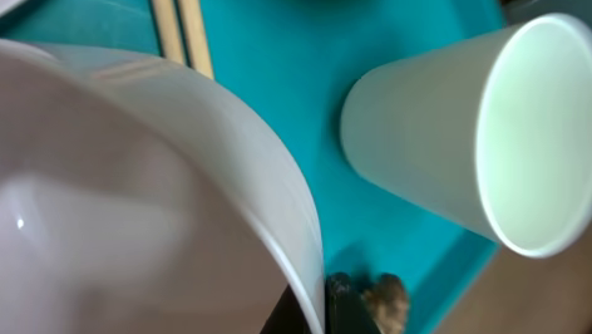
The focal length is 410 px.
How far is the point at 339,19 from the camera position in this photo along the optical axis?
0.179 metres

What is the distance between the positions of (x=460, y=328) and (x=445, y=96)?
0.620ft

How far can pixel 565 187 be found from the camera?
0.471 feet

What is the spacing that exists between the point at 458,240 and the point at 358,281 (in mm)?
73

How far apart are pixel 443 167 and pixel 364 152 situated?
5.0cm

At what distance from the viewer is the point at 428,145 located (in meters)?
0.131

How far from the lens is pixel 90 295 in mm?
126

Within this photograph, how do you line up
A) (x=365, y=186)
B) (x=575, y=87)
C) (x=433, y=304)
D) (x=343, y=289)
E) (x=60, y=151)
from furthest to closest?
(x=433, y=304) > (x=365, y=186) > (x=575, y=87) > (x=60, y=151) > (x=343, y=289)

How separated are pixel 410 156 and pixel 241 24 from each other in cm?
8.3

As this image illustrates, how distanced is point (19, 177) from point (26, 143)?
12 mm

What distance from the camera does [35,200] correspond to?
120 millimetres

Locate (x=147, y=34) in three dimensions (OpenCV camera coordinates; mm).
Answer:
(-51, -46, 142)

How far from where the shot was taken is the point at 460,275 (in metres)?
0.227

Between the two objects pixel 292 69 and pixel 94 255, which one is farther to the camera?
pixel 292 69

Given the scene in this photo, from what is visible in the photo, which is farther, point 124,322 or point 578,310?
point 578,310

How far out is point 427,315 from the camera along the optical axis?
0.720 feet

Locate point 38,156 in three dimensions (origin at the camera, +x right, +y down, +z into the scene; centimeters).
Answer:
(-6.9, -0.3, 11.3)

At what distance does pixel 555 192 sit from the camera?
14.4 cm

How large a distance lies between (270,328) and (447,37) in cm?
19.3

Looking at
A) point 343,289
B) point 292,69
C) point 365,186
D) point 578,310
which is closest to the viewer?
point 343,289

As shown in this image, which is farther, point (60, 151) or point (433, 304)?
point (433, 304)

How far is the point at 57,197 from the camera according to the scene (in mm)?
121

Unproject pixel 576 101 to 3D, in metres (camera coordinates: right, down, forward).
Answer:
(0.102, -0.024, 0.139)
